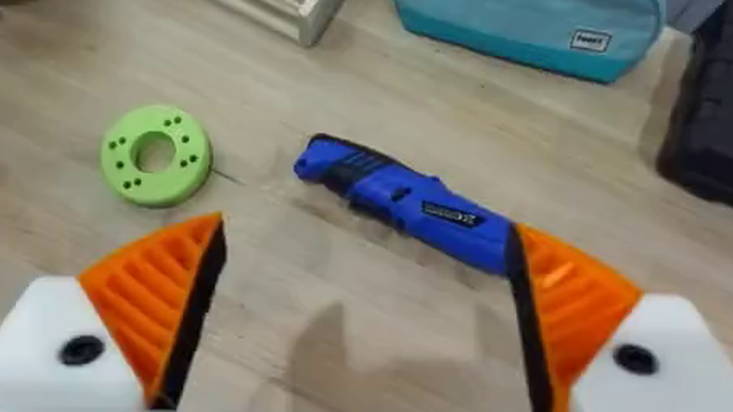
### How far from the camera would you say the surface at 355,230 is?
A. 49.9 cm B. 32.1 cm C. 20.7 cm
A

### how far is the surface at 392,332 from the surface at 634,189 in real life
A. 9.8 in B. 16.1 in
A

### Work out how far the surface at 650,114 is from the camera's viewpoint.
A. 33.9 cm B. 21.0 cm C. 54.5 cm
C

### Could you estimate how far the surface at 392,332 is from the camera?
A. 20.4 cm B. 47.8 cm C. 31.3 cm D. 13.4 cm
B

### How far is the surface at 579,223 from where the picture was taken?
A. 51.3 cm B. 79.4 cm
A

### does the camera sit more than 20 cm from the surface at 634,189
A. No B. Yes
B

